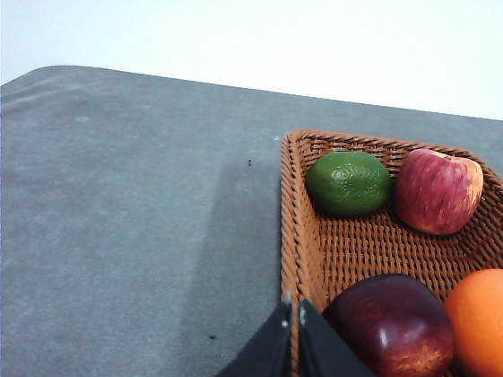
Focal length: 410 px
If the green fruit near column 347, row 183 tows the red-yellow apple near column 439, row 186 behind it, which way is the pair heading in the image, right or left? left
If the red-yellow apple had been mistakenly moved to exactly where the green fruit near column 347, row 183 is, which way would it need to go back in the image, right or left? right
